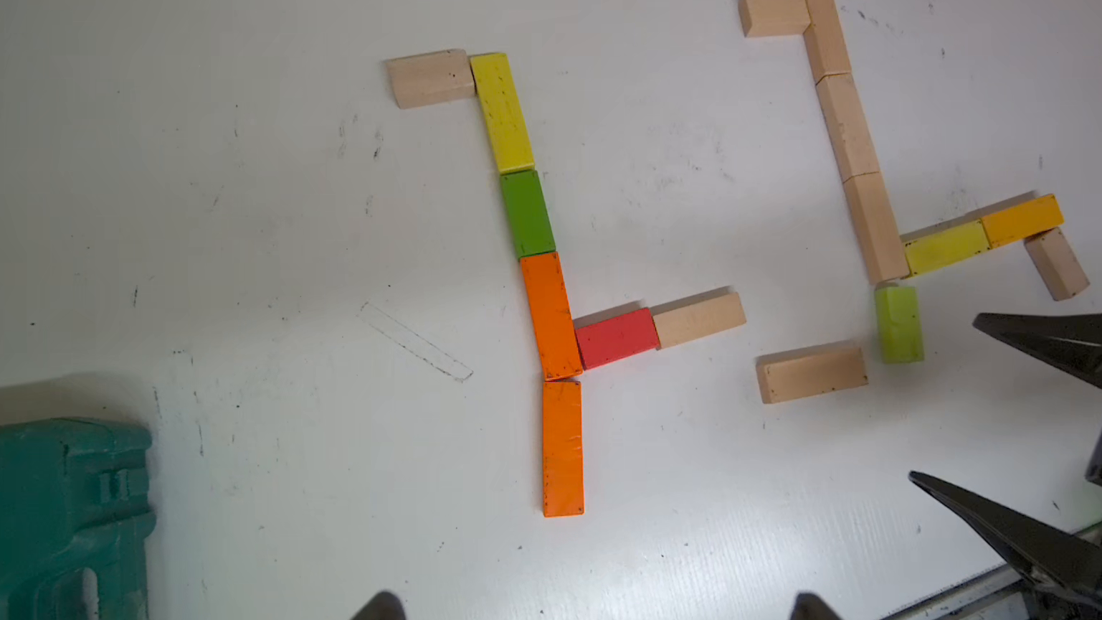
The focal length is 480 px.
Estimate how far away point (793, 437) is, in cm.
38.5
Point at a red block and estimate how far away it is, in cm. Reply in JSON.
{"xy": [615, 337], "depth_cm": 35.7}
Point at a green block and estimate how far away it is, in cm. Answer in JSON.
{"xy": [528, 212], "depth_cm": 36.1}
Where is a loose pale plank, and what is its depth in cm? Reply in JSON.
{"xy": [812, 370], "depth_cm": 38.1}
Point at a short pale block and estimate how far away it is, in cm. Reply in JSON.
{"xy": [431, 78], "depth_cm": 36.7}
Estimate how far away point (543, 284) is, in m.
0.355
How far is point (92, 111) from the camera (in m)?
0.331
